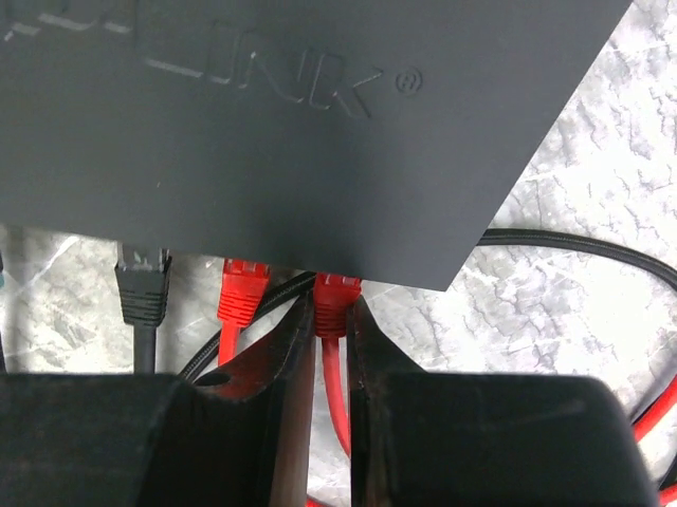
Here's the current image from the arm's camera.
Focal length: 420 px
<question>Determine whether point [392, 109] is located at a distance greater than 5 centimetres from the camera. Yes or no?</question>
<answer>Yes</answer>
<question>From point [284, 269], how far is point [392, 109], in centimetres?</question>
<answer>Around 7.5 centimetres</answer>
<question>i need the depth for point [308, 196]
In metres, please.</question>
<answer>Around 0.104 metres</answer>
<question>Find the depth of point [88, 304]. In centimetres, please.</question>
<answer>Around 13.8 centimetres</answer>
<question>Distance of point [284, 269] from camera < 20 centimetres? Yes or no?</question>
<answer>Yes</answer>
